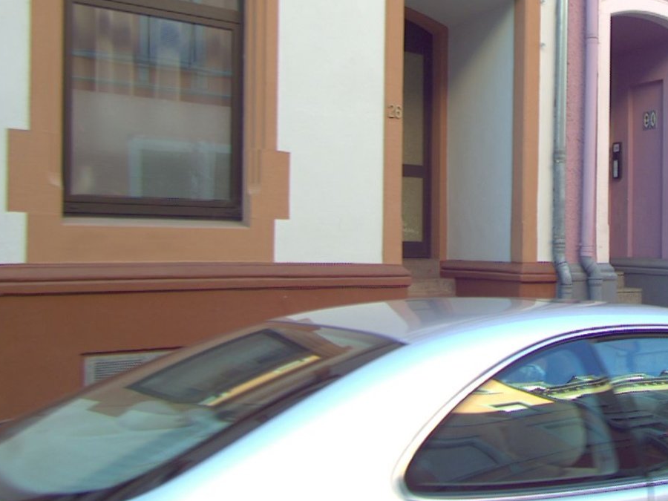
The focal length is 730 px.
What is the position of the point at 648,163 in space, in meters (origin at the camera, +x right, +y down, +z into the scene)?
(3.72, -0.99, 8.18)

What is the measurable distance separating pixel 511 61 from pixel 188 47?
491 centimetres

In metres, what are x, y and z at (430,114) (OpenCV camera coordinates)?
(1.03, -1.40, 7.79)

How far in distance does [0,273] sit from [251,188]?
164 cm

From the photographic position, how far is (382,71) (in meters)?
5.91

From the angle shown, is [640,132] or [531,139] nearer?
[531,139]

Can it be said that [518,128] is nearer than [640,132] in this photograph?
Yes

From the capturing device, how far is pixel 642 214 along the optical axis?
8.27m

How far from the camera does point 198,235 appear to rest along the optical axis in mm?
5403

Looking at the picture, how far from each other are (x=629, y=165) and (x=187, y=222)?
18.2ft

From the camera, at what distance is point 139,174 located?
18.1 feet

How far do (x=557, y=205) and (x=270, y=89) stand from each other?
2.86 metres

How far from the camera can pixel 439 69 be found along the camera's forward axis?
774 cm

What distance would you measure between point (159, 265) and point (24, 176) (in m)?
0.94

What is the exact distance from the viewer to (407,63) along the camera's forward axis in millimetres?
7787

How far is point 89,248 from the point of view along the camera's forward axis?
5.13 meters

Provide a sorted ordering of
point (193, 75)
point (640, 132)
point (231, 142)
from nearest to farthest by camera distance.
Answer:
point (231, 142) → point (640, 132) → point (193, 75)

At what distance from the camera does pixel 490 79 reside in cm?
697

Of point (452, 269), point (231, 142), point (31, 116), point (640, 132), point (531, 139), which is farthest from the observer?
point (640, 132)

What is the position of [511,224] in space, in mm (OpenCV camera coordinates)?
(1644, -231, 6647)

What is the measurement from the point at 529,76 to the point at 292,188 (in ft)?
8.27

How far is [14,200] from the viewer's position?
4.95 m
